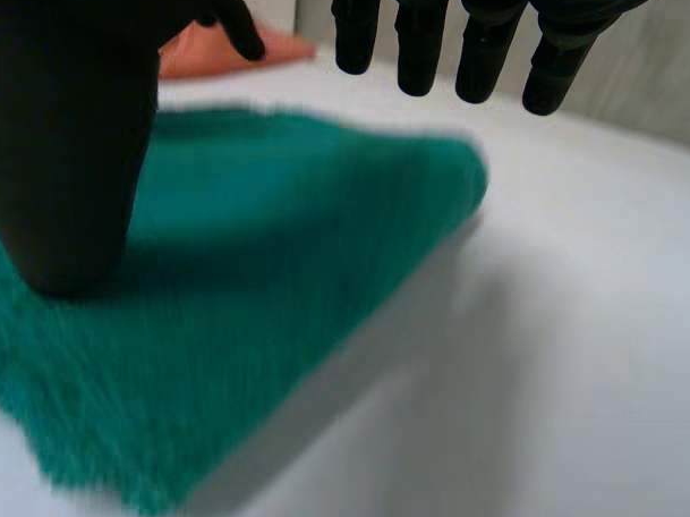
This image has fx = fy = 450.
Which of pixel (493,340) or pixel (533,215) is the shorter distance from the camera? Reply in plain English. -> It looks like pixel (493,340) is nearer.
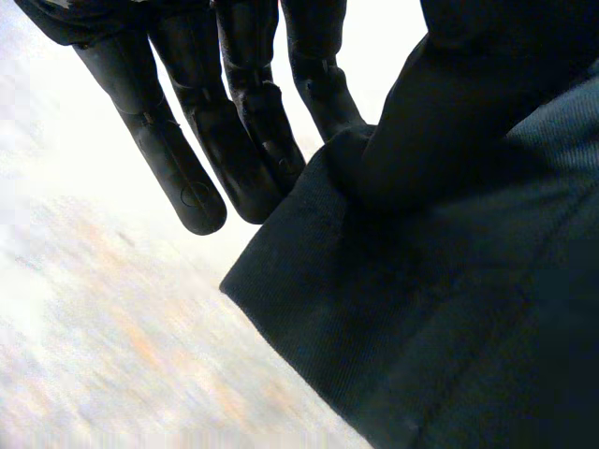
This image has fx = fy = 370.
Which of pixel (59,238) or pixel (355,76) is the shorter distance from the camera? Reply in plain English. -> It looks like pixel (59,238) is nearer.
